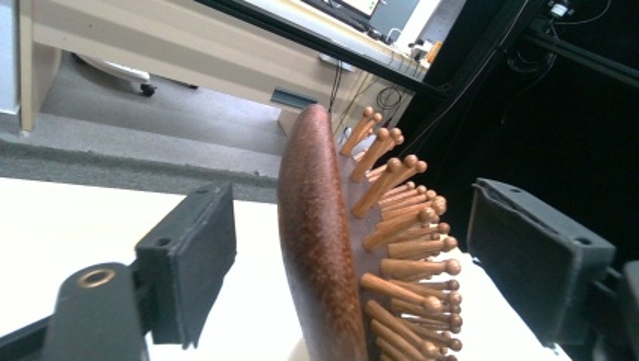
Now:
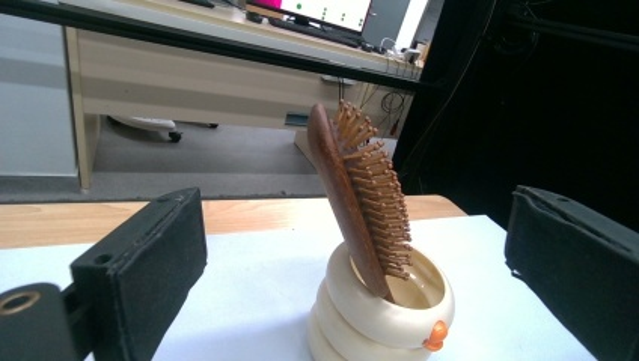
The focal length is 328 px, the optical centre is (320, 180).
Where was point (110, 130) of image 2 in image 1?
[72, 68]
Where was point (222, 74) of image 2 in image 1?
[209, 30]
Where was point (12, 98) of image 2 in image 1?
out of view
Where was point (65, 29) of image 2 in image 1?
out of view
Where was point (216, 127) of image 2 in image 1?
[196, 88]
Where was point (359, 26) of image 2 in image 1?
[369, 9]
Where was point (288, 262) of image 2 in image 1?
[235, 305]
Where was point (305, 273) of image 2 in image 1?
[256, 325]
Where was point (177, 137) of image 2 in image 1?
[149, 91]
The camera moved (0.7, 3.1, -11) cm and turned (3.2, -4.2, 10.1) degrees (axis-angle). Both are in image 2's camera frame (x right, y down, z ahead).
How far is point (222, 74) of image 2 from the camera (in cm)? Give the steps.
In image 1: (209, 30)
Lens distortion: small
Corrected for the turn = (209, 30) rotated by (-3.2, 4.2, -10.1) degrees = (215, 73)
Shift in x = 215 - 222 = -7 px, too small to triangulate
Depth ~ 129.4 cm
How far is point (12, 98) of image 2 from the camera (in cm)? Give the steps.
In image 1: out of view, so can't triangulate
Depth ~ 104.2 cm
